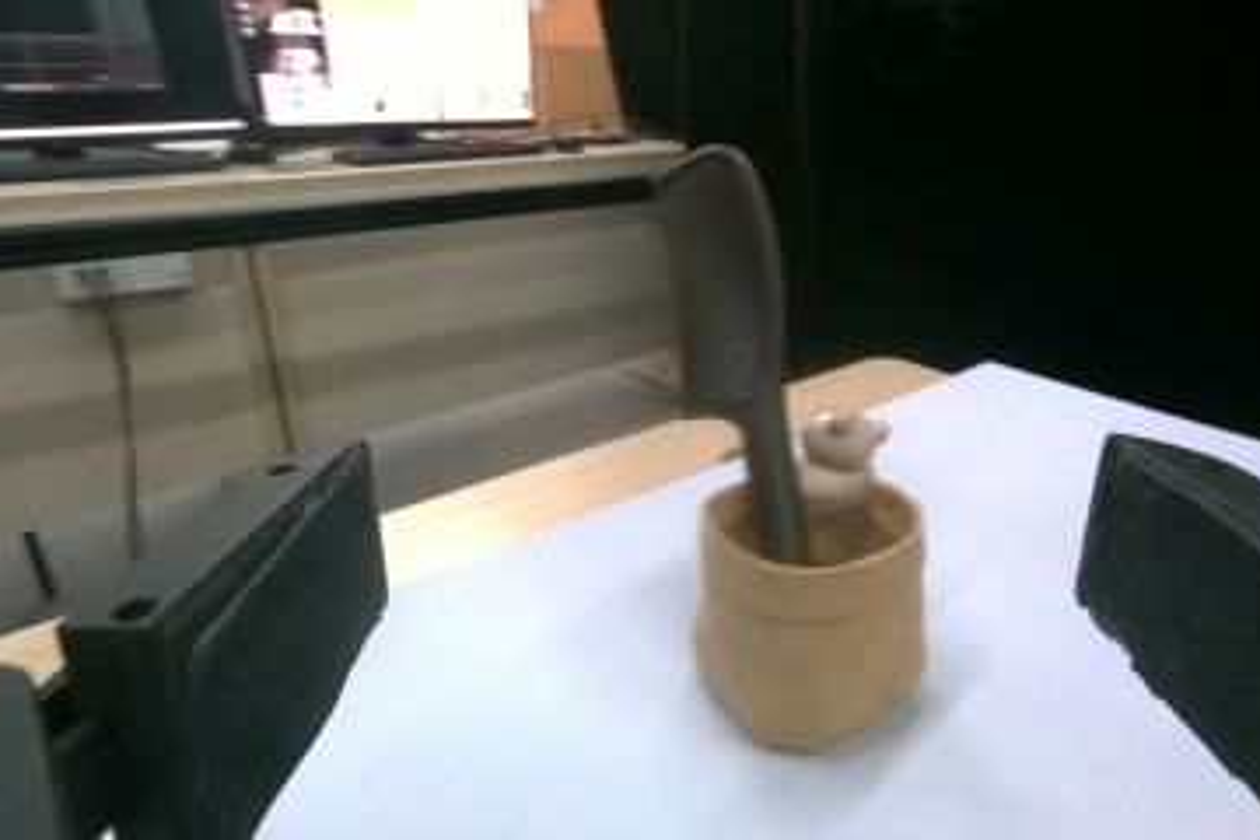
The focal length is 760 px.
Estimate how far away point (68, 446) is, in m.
1.157
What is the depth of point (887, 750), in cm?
26.4
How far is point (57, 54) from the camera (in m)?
1.265
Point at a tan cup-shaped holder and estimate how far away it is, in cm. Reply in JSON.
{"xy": [810, 649], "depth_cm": 24.2}
